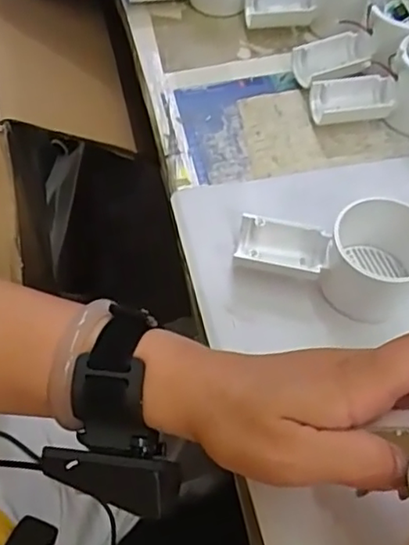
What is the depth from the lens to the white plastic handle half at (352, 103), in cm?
47.1
